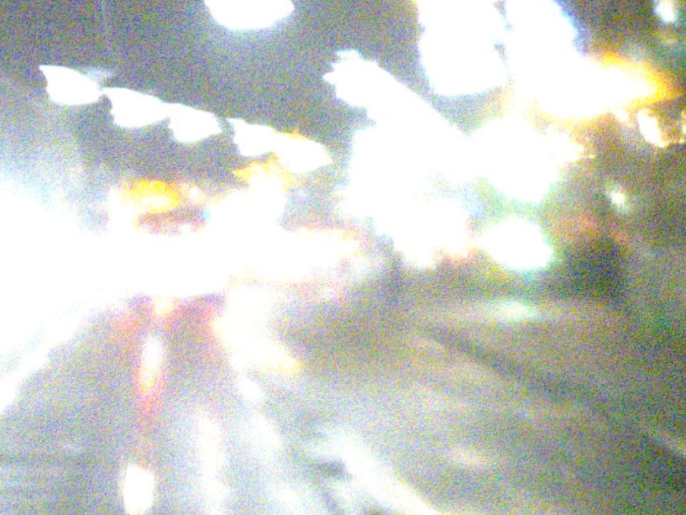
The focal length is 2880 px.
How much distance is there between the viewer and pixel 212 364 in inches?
2099

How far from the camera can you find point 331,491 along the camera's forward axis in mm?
17748

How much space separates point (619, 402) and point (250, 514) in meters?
10.5

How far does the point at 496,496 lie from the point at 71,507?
297 centimetres

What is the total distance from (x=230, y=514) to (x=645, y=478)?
15.0 feet

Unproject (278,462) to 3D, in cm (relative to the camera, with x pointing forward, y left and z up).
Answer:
(1996, 45, -141)

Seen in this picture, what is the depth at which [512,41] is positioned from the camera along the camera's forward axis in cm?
6779

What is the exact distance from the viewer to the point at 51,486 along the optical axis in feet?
58.3

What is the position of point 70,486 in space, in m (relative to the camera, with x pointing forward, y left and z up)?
(17.96, 1.70, -1.42)

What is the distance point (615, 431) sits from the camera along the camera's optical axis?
25.1 meters

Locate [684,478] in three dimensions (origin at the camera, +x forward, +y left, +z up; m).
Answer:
(20.14, -2.37, -1.53)

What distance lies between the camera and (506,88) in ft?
223

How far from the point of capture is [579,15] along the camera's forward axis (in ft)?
222

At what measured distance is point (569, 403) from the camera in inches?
1117

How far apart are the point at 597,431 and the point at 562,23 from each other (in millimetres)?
43021

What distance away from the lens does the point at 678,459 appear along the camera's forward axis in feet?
71.0
